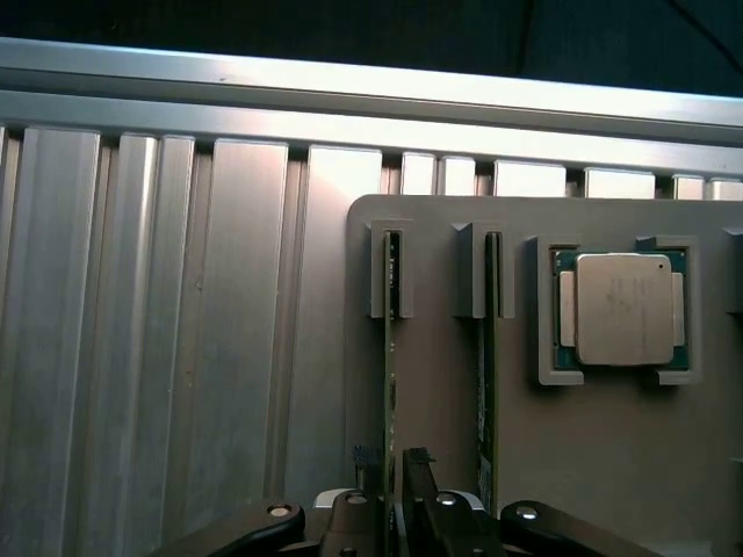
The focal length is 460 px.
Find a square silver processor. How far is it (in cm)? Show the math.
Location: (622, 289)
Edges: (623, 253), (625, 364)
Apparent size = √((625 - 623)² + (364 - 253)²) = 111 px
Physical size ≈ 4.2 cm
Depth = focal length × physical size / apparent size = 460 × 4.2 / 111 = 17.4 cm
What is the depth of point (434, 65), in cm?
108.6
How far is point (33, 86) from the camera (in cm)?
19.2
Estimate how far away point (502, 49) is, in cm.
109.8
